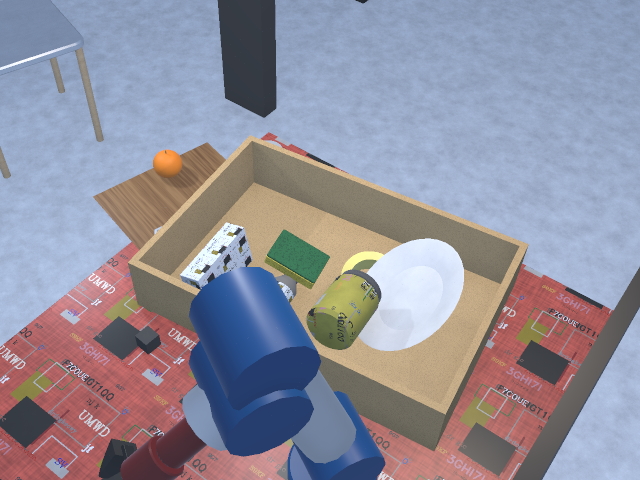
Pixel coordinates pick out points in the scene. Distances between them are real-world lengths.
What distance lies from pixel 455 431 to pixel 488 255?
1.153ft

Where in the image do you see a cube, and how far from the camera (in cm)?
(148, 340), 132.8 cm

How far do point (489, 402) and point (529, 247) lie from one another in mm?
1510

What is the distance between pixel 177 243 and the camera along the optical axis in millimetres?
1438

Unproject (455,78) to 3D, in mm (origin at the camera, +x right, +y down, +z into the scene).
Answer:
(604, -720, 3389)

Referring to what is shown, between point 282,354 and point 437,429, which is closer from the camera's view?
point 282,354

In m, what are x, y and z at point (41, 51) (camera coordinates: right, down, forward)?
(-0.969, -0.656, 2.643)

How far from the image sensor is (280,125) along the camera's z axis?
3131 mm

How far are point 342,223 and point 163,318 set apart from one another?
0.416m

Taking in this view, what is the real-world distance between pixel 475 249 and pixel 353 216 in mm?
261

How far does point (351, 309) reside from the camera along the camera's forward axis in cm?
122.9

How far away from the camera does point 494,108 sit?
3.252 meters

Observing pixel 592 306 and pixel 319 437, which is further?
pixel 592 306

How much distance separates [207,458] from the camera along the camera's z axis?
1.216m

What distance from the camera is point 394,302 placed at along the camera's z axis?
1.318 meters

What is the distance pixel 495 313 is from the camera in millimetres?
1289

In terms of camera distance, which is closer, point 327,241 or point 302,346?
point 302,346

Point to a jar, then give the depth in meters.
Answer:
(344,309), 1.223 meters

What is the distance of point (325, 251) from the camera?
1.516 meters
